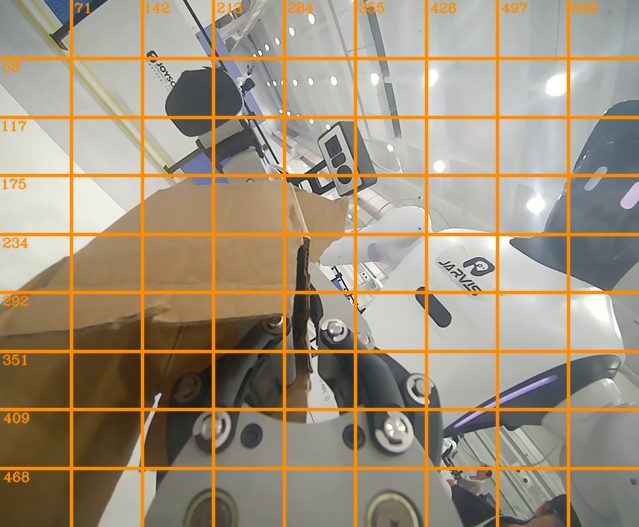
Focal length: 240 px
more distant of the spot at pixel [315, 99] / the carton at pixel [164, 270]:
The spot at pixel [315, 99]
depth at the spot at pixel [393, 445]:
5.5 centimeters
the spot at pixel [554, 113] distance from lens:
267.0 centimeters
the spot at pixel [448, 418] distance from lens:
30.2 centimeters
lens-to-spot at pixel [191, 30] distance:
193.8 centimeters
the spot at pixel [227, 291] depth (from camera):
7.1 centimeters
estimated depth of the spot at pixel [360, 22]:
401.9 centimeters
